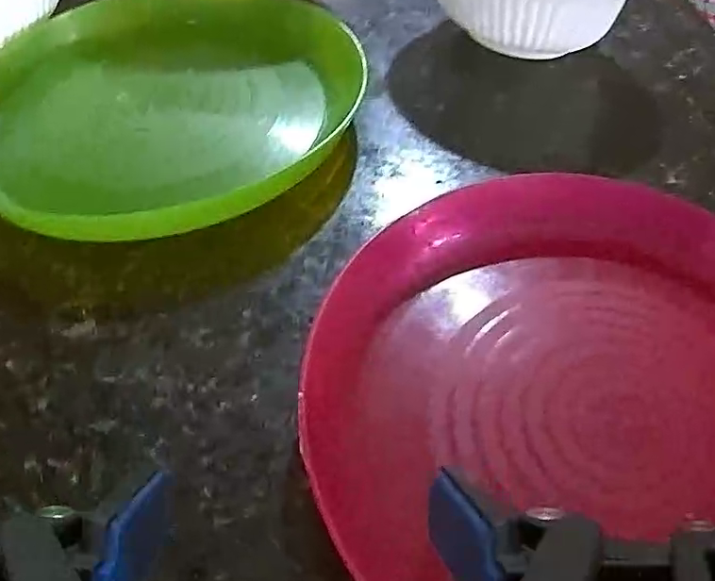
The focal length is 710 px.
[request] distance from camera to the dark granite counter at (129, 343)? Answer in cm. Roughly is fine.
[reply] 20 centimetres.
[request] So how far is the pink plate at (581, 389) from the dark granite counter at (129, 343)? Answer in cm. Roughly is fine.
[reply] 13 centimetres.
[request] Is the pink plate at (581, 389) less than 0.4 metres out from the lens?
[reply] Yes.
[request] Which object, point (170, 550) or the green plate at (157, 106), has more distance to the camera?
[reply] The green plate at (157, 106).
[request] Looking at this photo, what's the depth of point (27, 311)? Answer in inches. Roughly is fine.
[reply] 8 inches.
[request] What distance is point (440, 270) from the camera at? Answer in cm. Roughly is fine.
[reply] 22 centimetres.
